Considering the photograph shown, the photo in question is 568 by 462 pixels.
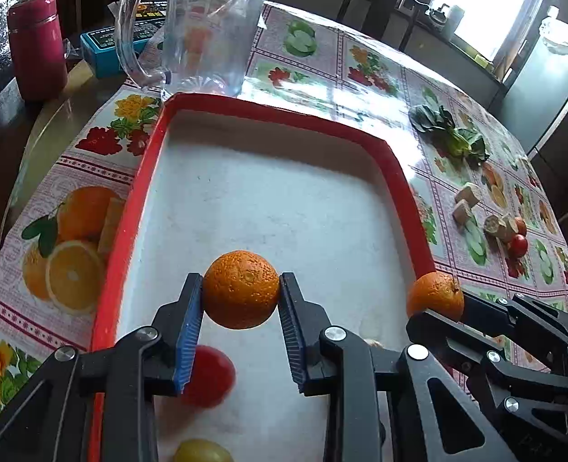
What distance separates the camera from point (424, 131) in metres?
0.355

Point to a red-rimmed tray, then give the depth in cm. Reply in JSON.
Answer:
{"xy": [399, 170], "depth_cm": 23.6}

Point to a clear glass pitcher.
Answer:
(208,24)

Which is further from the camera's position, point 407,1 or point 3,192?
point 407,1

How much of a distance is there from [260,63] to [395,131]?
192mm

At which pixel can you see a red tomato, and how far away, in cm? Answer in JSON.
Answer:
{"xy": [212, 375], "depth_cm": 10.9}

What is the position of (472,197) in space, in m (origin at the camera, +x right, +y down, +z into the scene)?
(0.231, -0.033, 0.281)

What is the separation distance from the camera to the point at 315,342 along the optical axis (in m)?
0.081

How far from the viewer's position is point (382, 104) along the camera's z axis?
13.63 inches

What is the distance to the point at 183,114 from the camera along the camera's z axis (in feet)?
0.663

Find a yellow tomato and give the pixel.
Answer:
(203,461)

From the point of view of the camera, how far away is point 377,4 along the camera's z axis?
99.4 centimetres

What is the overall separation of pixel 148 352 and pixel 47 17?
1.123 ft

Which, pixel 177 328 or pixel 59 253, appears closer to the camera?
pixel 177 328

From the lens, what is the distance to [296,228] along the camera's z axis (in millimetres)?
198

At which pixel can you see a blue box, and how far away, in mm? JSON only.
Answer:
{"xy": [104, 47], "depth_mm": 201}

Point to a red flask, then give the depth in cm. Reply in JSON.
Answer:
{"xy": [36, 47], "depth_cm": 16.0}

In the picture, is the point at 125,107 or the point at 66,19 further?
the point at 66,19

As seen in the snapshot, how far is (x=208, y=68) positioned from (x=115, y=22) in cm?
9.0

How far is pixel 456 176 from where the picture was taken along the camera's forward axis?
33.7 cm

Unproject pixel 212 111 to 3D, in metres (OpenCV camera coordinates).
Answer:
(-0.058, -0.099, 0.210)

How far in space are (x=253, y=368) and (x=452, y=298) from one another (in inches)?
4.37

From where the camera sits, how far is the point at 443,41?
3.761 ft
